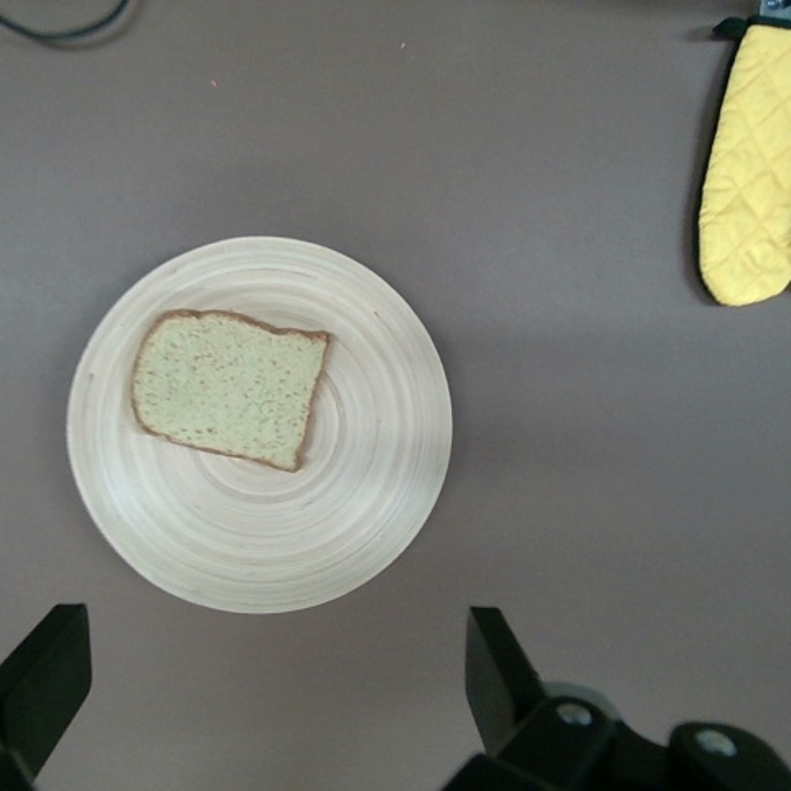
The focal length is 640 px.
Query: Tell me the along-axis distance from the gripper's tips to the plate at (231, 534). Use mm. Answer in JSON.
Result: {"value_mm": 364}
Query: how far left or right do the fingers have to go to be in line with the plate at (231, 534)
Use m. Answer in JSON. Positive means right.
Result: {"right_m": -0.063}
